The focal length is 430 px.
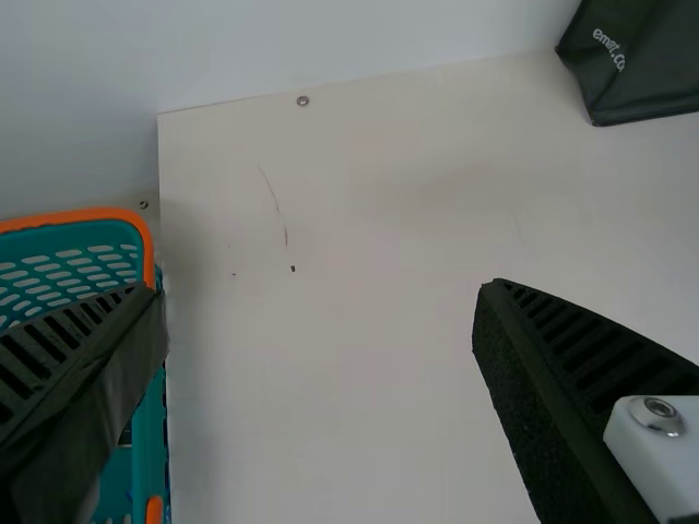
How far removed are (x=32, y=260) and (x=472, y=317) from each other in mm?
446

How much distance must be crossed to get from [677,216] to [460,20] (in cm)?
30.3

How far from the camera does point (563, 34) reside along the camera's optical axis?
50.1 cm

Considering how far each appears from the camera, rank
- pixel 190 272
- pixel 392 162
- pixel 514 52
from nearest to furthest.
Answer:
pixel 190 272
pixel 392 162
pixel 514 52

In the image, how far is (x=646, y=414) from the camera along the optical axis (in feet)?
0.210

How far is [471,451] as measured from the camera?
1.149ft

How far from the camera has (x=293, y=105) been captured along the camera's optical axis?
19.31 inches

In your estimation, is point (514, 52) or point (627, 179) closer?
point (627, 179)

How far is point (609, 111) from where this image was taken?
0.458 metres

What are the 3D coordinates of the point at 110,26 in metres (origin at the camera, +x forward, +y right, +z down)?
(0.387, -0.220, -0.210)

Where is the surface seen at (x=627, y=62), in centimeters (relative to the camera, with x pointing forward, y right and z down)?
(42.5, 28.0, -19.4)

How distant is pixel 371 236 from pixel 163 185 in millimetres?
232

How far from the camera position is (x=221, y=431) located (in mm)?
361

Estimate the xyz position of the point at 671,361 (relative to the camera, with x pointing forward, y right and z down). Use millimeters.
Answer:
(78, 59, 20)

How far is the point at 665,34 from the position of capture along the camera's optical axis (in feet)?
1.292

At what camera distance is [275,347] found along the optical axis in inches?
15.23

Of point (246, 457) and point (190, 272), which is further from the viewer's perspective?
point (190, 272)

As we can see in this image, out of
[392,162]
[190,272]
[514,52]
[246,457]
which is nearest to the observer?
[246,457]

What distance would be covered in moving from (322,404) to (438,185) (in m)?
0.246

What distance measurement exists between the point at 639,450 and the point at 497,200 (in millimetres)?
402

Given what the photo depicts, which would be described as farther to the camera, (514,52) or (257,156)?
(514,52)

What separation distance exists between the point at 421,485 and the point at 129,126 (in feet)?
1.593

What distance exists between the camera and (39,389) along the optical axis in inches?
2.83
